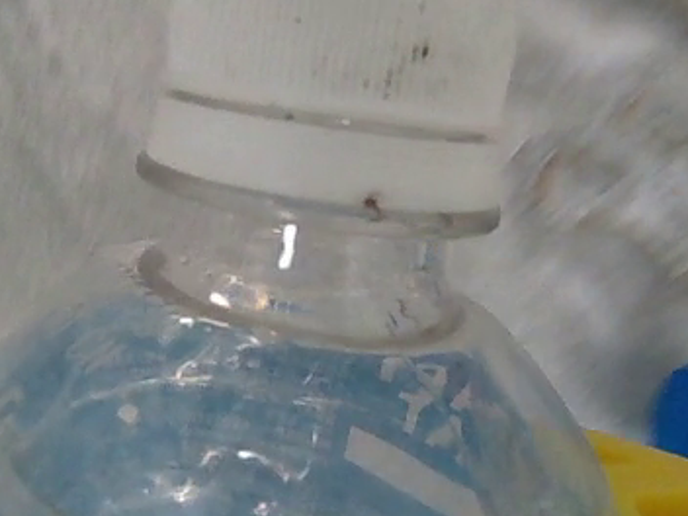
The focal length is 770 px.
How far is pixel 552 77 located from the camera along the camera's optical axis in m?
0.183

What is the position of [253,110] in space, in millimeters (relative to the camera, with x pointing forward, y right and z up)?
(67, -8, 13)

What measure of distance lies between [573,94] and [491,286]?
0.160 feet

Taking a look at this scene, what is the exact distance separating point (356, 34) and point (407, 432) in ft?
0.109

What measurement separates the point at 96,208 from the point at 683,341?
135 mm

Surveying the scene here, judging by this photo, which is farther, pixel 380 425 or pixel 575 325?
pixel 575 325

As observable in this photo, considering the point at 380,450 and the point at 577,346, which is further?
the point at 577,346

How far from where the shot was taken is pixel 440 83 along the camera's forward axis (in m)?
0.067

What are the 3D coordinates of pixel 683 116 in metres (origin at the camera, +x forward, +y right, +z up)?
(0.186, 0.078, 0.033)

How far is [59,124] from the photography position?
0.168 metres

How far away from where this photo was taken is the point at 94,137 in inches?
6.65

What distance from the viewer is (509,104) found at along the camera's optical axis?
0.595 ft

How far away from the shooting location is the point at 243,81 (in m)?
0.066

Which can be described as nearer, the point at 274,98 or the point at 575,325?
the point at 274,98

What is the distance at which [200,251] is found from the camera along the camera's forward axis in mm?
72

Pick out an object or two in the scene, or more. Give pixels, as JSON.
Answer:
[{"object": "clear bottle", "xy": [294, 376]}]

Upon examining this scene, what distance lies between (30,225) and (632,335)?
13.7 centimetres

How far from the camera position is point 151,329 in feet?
0.222
